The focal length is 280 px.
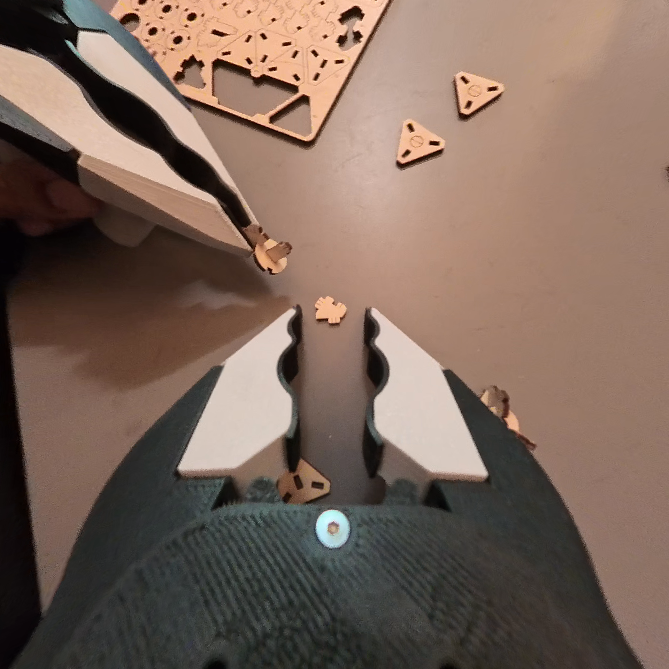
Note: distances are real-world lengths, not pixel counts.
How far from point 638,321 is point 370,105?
194 millimetres

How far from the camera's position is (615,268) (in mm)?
150

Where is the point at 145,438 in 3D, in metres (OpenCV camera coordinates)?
(-0.047, 0.026, 0.070)

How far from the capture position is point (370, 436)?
0.08 m

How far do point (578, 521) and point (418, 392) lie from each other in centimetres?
12.6

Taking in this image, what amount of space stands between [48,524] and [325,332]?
0.18m

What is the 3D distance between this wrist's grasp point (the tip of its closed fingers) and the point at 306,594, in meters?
0.12

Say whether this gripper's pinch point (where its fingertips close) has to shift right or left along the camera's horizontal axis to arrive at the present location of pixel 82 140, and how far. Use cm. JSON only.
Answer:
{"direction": "left", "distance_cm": 8.6}

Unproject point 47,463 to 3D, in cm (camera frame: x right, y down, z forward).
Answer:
(-16.0, 7.2, 15.7)

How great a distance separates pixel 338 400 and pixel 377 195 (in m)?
0.12

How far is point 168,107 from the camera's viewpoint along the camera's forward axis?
4.81 inches

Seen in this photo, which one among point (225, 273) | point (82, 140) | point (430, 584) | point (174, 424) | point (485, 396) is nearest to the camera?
point (430, 584)

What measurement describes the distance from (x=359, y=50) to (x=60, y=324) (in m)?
0.25

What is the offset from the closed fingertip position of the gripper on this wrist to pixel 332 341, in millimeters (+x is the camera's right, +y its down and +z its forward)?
(-1, 19, 3)

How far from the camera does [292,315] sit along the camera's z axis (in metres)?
0.12

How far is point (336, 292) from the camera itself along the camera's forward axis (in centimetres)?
16.0

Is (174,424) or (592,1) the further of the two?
(592,1)

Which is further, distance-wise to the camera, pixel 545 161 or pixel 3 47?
pixel 545 161

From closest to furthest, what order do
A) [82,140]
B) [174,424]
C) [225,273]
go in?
1. [174,424]
2. [82,140]
3. [225,273]

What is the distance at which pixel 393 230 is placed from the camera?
16.3 centimetres

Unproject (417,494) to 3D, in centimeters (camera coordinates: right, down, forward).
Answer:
(1.7, 3.3, 5.8)

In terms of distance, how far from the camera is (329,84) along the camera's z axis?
0.18 meters

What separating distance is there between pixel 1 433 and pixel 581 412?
316mm

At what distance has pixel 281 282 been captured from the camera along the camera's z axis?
163 mm

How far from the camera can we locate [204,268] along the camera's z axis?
16.8 cm

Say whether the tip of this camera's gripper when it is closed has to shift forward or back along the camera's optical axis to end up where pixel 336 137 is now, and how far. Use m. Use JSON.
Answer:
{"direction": "forward", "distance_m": 0.022}

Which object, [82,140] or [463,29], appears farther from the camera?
[463,29]
